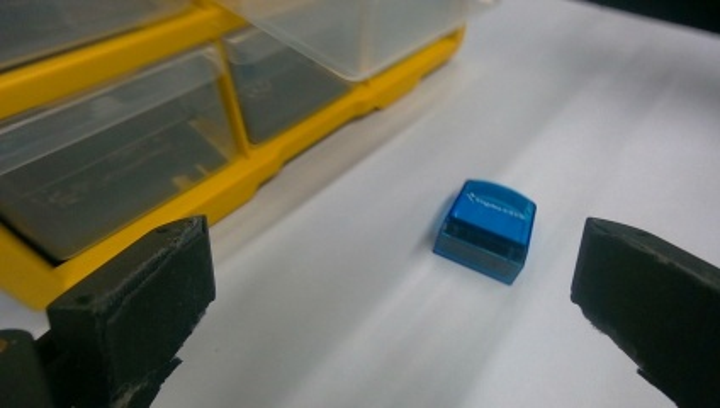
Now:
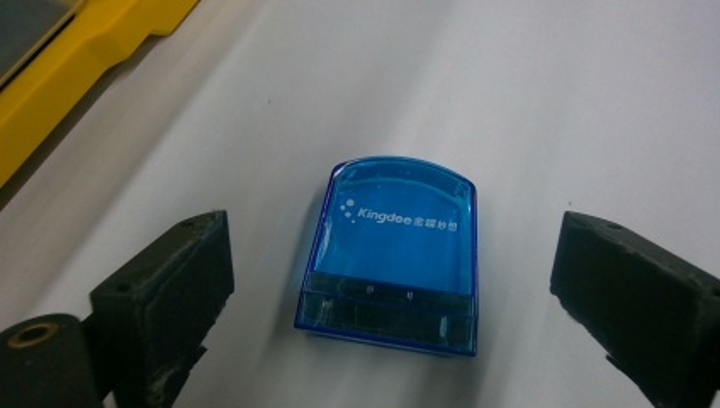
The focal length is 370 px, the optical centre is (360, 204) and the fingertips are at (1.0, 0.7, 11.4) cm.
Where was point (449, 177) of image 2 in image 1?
[524, 198]
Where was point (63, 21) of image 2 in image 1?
[346, 91]
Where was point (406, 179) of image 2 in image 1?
[501, 199]
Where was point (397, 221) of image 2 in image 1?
[494, 207]
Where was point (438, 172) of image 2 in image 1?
[520, 197]
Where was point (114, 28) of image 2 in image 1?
[369, 98]
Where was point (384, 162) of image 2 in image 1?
[492, 187]
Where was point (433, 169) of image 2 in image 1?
[517, 195]
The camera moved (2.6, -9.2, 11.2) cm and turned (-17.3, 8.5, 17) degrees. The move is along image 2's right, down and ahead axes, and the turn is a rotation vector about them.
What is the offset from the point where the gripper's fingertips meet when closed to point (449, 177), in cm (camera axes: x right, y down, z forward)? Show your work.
In image 1: (524, 198)
Lens distortion: small
Without the rotation = (524, 198) rotated by (17.3, -8.5, -17) degrees = (446, 45)
Disparity in y = 45 − 177 = -132 px
Pixels from centre = 45 − 204 = -159 px
Depth = (focal length × move down − pixels from centre × move ahead) / disparity = (370 × (-9.2) − (-159) × 11.2) / (-132) = (-3404 − (-1780.8)) / (-132) = -1623.2 / (-132) = 12.3 cm
Right of the camera = (x − centre x) × depth / focal length = (449 − 360) × 12.3 / 370 = 3.0 cm
Down from the camera = (y − centre y) × depth / focal length = (177 − 204) × 12.3 / 370 = -0.9 cm
Offset = (right, down, depth) − fingertips = (3.0, -0.9, 12.3) − (1.0, 0.7, 11.4) = (2.0, -1.6, 0.9) cm
Would closing now pinch that exact spot? maybe
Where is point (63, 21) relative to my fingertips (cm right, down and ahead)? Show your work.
In image 1: (346, 91)
Lens distortion: small
Without the rotation = (346, 91) rotated by (17.3, -8.5, -17) degrees = (227, -31)
Disparity in x = 227 − 63 = 164 px
Pixels from centre = 227 − 360 = -133 px
Depth = (focal length × move right − pixels from centre × move ahead) / disparity = (370 × 2.6 − (-133) × 11.2) / 164 = (962 − (-1489.6)) / 164 = 2451.6 / 164 = 14.9 cm
Right of the camera = (x − centre x) × depth / focal length = (63 − 360) × 14.9 / 370 = -12.0 cm
Down from the camera = (y − centre y) × depth / focal length = (21 − 204) × 14.9 / 370 = -7.4 cm
Offset = (right, down, depth) − fingertips = (-12.0, -7.4, 14.9) − (1.0, 0.7, 11.4) = (-13.0, -8.1, 3.5) cm
Would closing now pinch that exact spot? no
